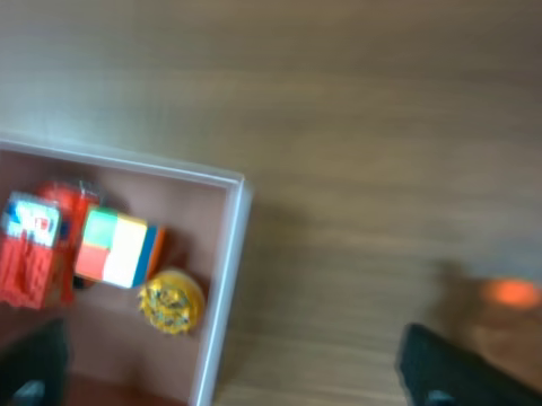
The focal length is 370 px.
Given 70 cm, is pixel (281, 33) nearer the camera than that? Answer: Yes
which one is more distant pixel (507, 386) or pixel (516, 252) Answer: Pixel (516, 252)
Let me check the distance from pixel (172, 196) to pixel (447, 69). Give it in centimetres. Answer: 26.5 cm
Let me know the depth of pixel (447, 69). Give it in centimetres. Answer: 32.8 cm
What is the depth value of pixel (288, 194) (centimetres)? Answer: 32.2 cm
